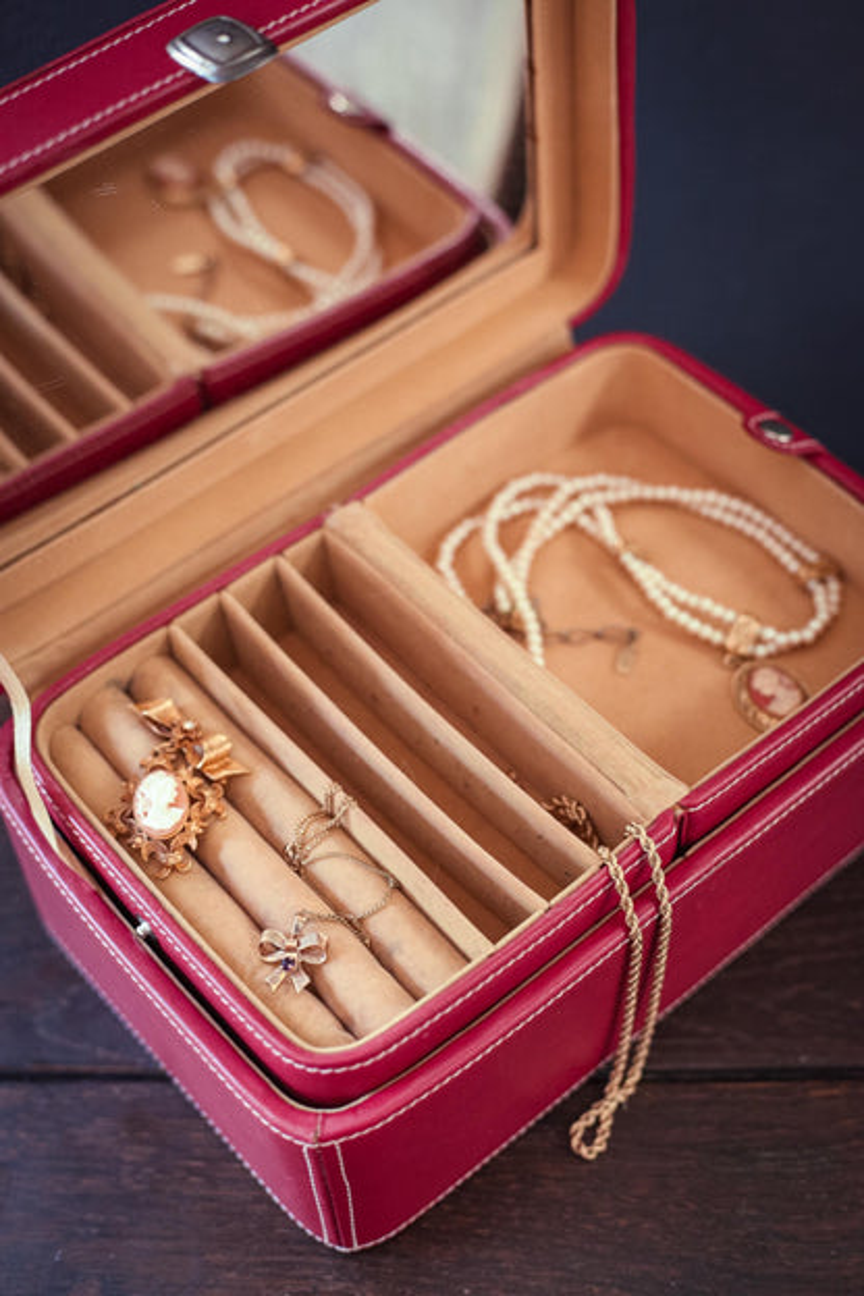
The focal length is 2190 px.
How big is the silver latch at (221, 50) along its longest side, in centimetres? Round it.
3

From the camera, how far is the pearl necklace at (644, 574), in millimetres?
657

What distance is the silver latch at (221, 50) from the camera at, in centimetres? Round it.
54

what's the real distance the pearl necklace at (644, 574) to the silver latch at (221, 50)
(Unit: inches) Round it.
8

